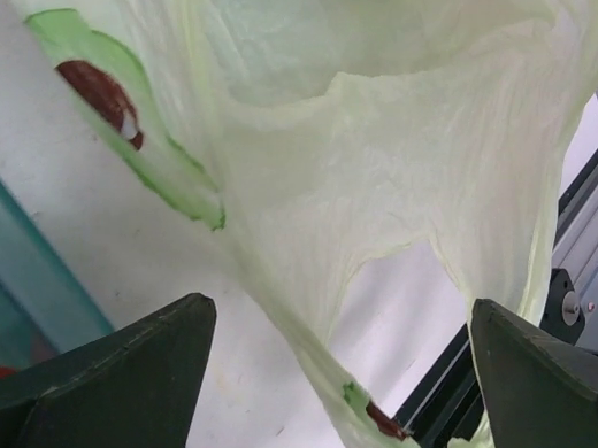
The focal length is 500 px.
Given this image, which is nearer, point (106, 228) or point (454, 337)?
point (106, 228)

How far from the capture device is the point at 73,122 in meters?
0.208

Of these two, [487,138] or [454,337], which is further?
[454,337]

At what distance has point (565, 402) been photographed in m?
0.077

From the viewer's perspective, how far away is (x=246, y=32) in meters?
0.228

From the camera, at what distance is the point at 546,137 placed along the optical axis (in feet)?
0.716

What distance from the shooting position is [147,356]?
0.360 ft

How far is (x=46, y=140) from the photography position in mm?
203

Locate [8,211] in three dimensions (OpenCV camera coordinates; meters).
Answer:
(-0.066, -0.003, 0.122)

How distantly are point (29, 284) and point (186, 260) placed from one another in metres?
0.110

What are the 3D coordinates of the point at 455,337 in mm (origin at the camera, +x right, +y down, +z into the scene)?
(109, 78, 330)

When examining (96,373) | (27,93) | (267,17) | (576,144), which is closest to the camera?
(96,373)

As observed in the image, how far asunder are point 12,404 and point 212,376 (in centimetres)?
16.9

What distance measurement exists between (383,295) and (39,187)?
0.185 m

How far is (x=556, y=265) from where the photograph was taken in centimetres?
40.6

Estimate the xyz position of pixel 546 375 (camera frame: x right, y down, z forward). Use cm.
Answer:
(4.5, 2.7, 8.5)

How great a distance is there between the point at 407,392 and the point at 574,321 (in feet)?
0.662

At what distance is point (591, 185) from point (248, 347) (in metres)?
0.374

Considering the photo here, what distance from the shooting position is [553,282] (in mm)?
389

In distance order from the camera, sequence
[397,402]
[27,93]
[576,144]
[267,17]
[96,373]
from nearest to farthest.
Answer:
[96,373], [27,93], [267,17], [397,402], [576,144]

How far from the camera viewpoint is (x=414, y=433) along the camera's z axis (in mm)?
308

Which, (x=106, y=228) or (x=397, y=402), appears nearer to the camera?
(x=106, y=228)

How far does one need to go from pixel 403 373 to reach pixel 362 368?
34mm
